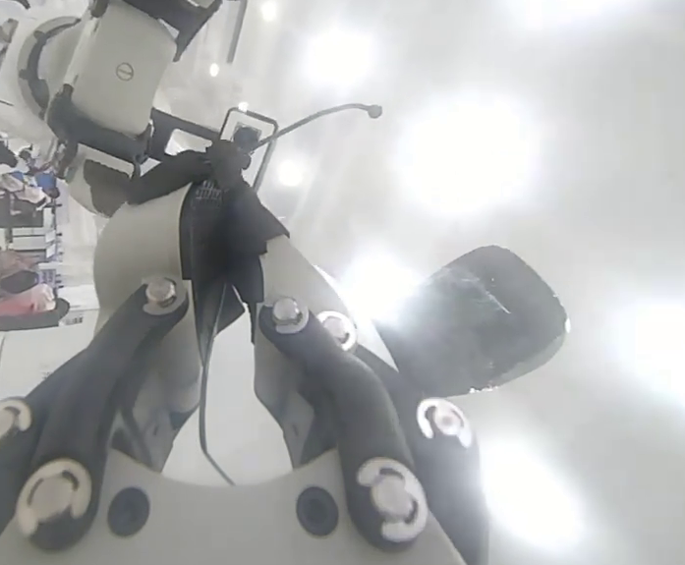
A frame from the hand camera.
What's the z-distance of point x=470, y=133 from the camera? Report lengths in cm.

about 419 cm

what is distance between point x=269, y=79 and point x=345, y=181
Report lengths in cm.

about 172 cm

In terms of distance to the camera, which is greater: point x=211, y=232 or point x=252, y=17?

point x=252, y=17

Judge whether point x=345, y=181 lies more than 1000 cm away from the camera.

no

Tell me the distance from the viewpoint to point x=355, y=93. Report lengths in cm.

about 467 cm

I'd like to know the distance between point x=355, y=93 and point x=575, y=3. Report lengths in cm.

about 196 cm

